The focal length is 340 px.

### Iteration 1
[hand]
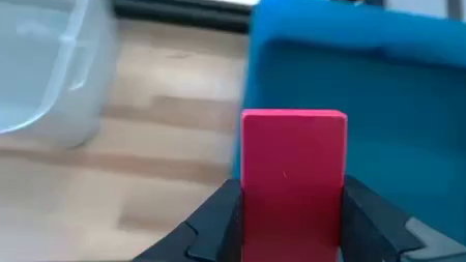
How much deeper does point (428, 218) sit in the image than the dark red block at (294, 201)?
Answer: 7.0 inches
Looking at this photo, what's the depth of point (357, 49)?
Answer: 11.6 inches
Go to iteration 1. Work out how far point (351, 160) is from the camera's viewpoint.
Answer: 11.1 inches

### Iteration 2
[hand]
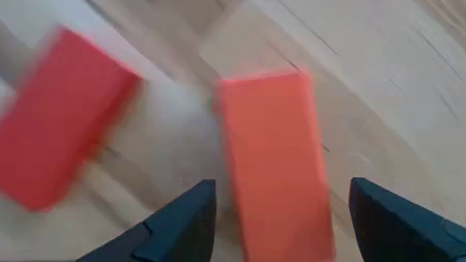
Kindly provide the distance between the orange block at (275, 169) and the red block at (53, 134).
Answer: 3.1 inches
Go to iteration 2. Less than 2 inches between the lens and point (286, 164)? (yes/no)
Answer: no

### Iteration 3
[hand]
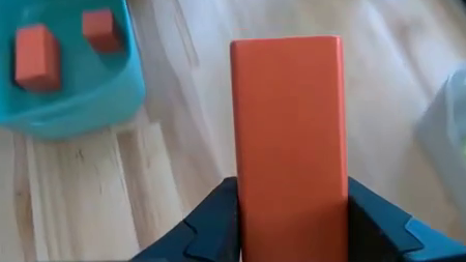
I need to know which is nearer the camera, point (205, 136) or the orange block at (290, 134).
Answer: the orange block at (290, 134)
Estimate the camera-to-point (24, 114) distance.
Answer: 10.4 inches
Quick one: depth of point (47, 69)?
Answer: 13.3 inches
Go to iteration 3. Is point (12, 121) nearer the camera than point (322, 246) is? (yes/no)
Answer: no
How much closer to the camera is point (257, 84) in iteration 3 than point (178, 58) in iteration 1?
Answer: 8.8 inches
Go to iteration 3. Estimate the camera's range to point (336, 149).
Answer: 3.3 inches
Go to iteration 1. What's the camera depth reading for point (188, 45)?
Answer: 12.4 inches
